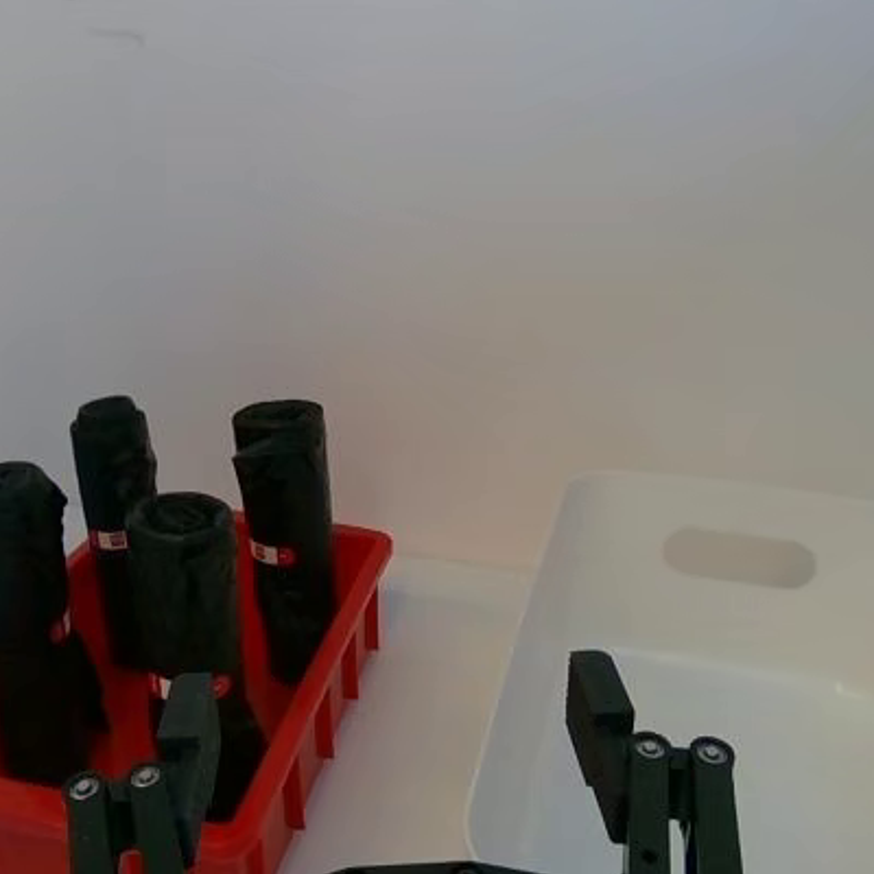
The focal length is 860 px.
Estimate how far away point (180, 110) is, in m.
0.55
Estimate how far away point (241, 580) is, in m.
0.54
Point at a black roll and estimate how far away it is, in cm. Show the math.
Location: (280, 435)
Endpoints: (252, 544), (330, 538)
Apparent size = √((330 - 252)² + (544 - 538)²) = 78 px
True size ≈ 4.1 cm
Depth = focal length · true size / apparent size = 860 · 4.1 / 78 = 45.2 cm
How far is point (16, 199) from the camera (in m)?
0.61
